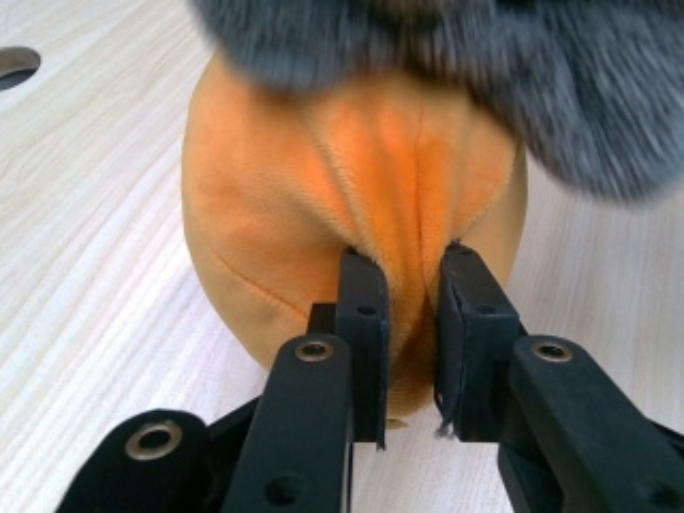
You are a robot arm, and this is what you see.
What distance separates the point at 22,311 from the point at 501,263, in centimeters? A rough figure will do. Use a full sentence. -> The distance from the point at 22,311 to the point at 501,263 is 22 centimeters.
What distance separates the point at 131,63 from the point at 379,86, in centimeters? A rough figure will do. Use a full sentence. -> The distance from the point at 131,63 to the point at 379,86 is 29 centimeters.
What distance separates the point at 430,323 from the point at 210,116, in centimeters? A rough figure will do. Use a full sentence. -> The distance from the point at 430,323 to the point at 210,116 is 6 centimeters.
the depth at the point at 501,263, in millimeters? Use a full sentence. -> The z-distance from the camera to the point at 501,263 is 115 millimeters.
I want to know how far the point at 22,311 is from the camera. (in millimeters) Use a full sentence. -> The point at 22,311 lies at roughly 221 millimeters from the camera.
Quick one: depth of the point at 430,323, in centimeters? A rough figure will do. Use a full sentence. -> The distance between the lens and the point at 430,323 is 9 centimeters.
